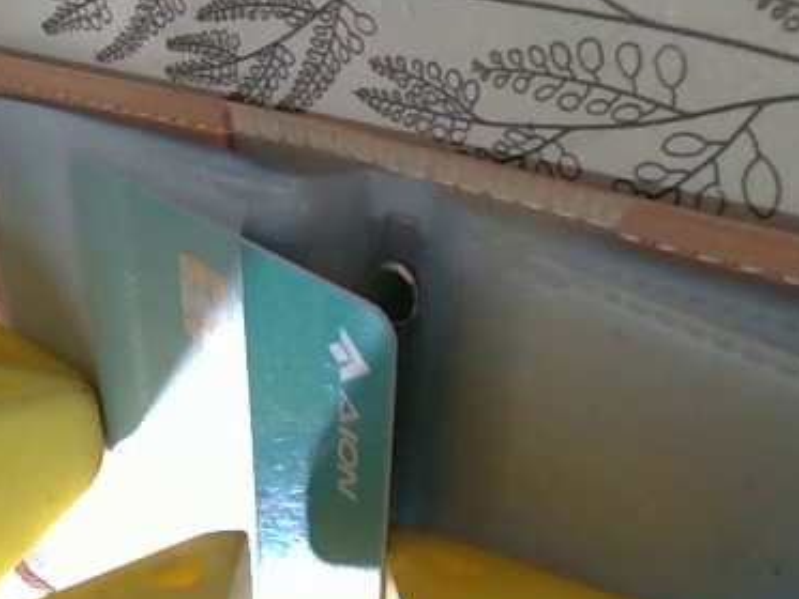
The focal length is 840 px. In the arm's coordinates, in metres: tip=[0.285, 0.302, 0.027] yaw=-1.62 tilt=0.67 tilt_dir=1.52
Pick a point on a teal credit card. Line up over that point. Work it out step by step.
Teal credit card: at (296, 358)
Spot straight below the gripper: (312, 567)
Offset right in the picture ≈ -0.001 m
Offset up in the picture ≈ 0.028 m
Picture right, in the arm's axes = (cos(yaw), sin(yaw)) = (cos(-1.62), sin(-1.62)) = (-0.049, -0.999)
Picture up, in the arm's axes = (-sin(yaw), cos(yaw)) = (0.999, -0.049)
Move = offset right × picture right + offset up × picture up = -0.001 × (-0.049, -0.999) + 0.028 × (0.999, -0.049) = (0.028, 0.000) m
Goal = tip + move = (0.285, 0.302) + (0.028, 0.000) = (0.313, 0.302) m
Length of the move = √(0.028² + 0.000²) = 0.028 m
Lined up to begin with (within 0.02 m)? 0.028 ≥ 0.02, so no
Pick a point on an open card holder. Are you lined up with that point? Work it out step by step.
Open card holder: at (639, 379)
Spot straight below the gripper: (312, 567)
Offset right in the picture ≈ 0.028 m
Offset up in the picture ≈ 0.032 m
Picture right, in the arm's axes = (cos(yaw), sin(yaw)) = (cos(-1.62), sin(-1.62)) = (-0.049, -0.999)
Picture up, in the arm's axes = (-sin(yaw), cos(yaw)) = (0.999, -0.049)
Move = offset right × picture right + offset up × picture up = 0.028 × (-0.049, -0.999) + 0.032 × (0.999, -0.049) = (0.031, -0.030) m
Goal = tip + move = (0.285, 0.302) + (0.031, -0.030) = (0.316, 0.272) m
Length of the move = √(0.031² + (-0.030)²) = 0.043 m
Lined up (within 0.02 m)? 0.043 ≥ 0.02, so no
